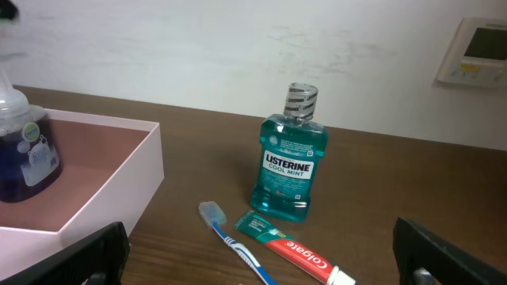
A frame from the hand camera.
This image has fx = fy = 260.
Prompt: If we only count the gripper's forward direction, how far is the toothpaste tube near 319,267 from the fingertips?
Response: 4 in

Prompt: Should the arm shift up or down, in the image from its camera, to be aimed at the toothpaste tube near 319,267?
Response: down

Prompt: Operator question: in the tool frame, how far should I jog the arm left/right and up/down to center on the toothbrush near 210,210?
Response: 2 in left; 5 in down

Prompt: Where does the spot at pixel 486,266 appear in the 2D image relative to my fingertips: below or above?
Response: below

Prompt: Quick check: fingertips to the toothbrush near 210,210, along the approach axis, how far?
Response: 7 in

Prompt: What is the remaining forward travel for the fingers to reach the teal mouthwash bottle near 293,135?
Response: 7 in

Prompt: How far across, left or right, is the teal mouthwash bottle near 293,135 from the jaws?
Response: 2 in right

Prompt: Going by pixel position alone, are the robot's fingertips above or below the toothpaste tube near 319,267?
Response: above

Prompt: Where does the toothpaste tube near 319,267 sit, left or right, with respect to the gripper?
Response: right

